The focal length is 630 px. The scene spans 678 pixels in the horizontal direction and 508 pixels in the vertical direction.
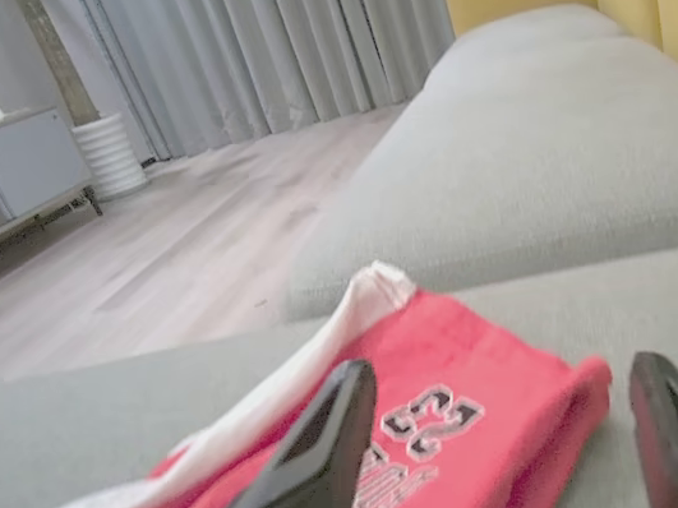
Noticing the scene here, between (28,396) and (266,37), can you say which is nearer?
(28,396)

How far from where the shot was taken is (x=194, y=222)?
100.68 inches

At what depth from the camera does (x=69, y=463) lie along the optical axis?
373mm

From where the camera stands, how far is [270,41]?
12.584 ft

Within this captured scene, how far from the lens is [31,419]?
0.46m

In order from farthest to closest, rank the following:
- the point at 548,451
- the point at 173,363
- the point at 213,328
the point at 213,328, the point at 173,363, the point at 548,451

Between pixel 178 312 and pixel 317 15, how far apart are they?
2.46 m

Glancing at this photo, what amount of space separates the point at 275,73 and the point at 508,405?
12.611 feet

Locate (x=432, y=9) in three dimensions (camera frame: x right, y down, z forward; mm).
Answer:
(511, -1318, 3549)

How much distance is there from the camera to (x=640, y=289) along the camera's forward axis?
328mm

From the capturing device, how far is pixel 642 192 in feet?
1.79

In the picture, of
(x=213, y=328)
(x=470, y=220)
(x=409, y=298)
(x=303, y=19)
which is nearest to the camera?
(x=409, y=298)

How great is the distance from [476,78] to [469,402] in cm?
112.5

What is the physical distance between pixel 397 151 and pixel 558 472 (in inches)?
29.78

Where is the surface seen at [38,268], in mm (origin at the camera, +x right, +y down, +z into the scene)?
(-1074, 68, 2636)

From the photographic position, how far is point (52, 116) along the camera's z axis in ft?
10.12

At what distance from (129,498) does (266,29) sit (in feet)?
12.51

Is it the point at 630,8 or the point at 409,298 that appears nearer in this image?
the point at 409,298

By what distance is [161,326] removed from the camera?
169.0cm

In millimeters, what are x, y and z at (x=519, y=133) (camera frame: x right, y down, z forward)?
(217, -149, 762)

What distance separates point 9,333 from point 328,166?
4.236ft

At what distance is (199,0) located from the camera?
12.622ft

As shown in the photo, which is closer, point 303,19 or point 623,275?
point 623,275
